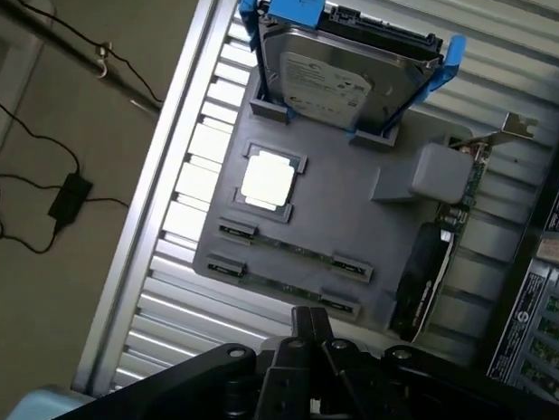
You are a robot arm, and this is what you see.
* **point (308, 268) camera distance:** 0.336 m
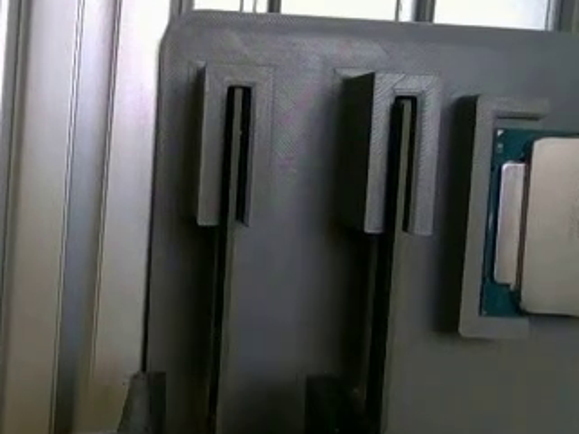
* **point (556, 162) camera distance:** 0.176 m
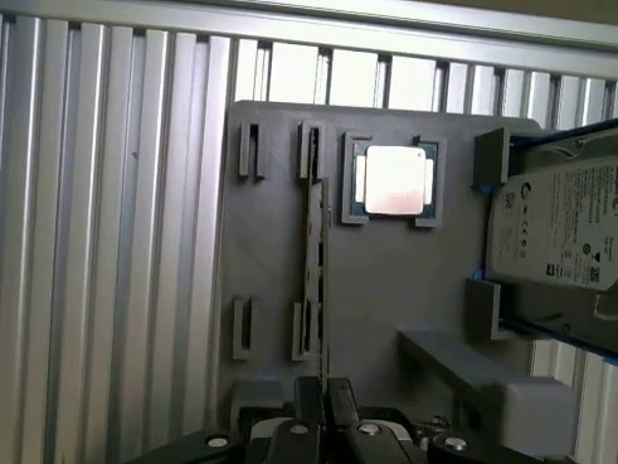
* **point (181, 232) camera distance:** 0.317 m
